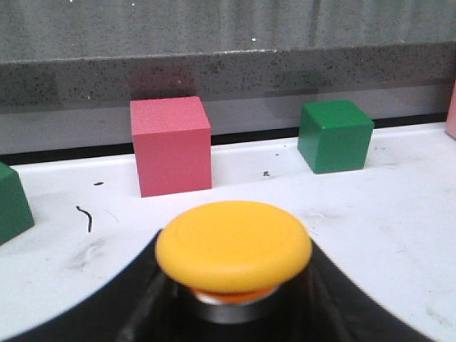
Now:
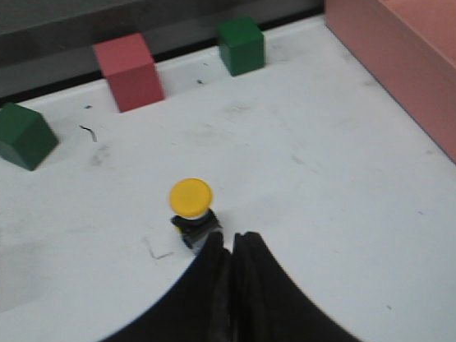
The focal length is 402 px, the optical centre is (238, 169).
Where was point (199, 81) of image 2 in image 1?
[265, 173]
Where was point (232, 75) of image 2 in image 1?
[315, 172]
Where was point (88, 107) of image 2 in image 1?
[98, 184]
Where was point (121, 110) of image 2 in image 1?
[143, 194]
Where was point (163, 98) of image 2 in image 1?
[211, 186]
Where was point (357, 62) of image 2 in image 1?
out of view
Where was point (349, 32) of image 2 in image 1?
out of view
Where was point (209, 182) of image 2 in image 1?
hidden
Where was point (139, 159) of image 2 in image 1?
hidden
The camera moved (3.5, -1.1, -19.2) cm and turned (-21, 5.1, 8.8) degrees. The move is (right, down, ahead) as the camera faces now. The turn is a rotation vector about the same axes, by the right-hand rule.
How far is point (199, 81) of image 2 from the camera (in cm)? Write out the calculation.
In image 1: (265, 173)
Lens distortion: small
Without the rotation = (265, 173) rotated by (21, -5.1, -8.8) degrees = (218, 18)
Parallax in y = 18 - 81 = -63 px
Pixels from centre = 18 - 169 = -151 px
Depth = (focal length * move down - pixels from centre * move ahead) / parallax = (402 * (-1.1) - (-151) * (-19.2)) / (-63) = (-442.2 - 2899.2) / (-63) = -3341.4 / (-63) = 53.0 cm
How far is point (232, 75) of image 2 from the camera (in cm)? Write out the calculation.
In image 1: (315, 172)
Lens distortion: small
Without the rotation = (315, 172) rotated by (21, -5.1, -8.8) degrees = (270, 9)
Parallax in y = 9 - 75 = -66 px
Pixels from centre = 9 - 169 = -160 px
Depth = (focal length * move down - pixels from centre * move ahead) / parallax = (402 * (-1.1) - (-160) * (-19.2)) / (-66) = (-442.2 - 3072) / (-66) = -3514.2 / (-66) = 53.2 cm
